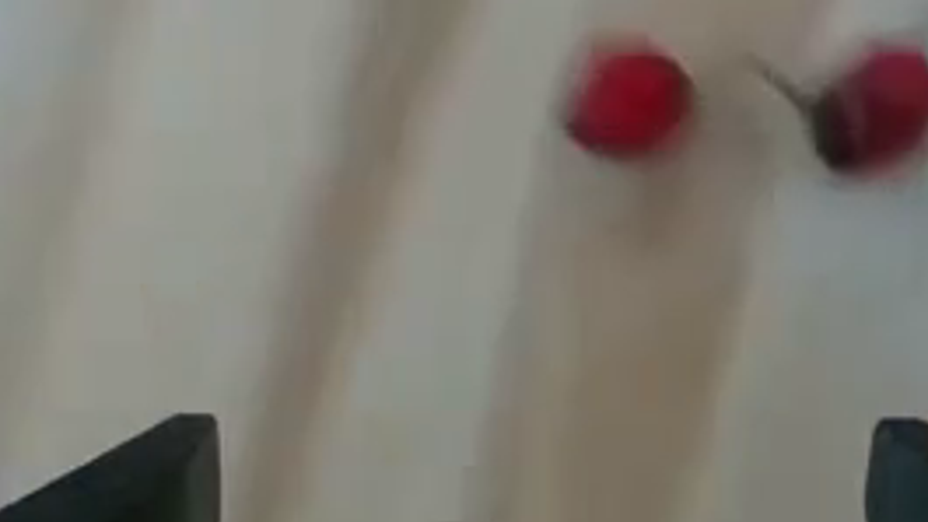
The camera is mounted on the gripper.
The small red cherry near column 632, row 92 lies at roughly 0.20 m from the camera.
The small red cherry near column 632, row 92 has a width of 0.02 m.
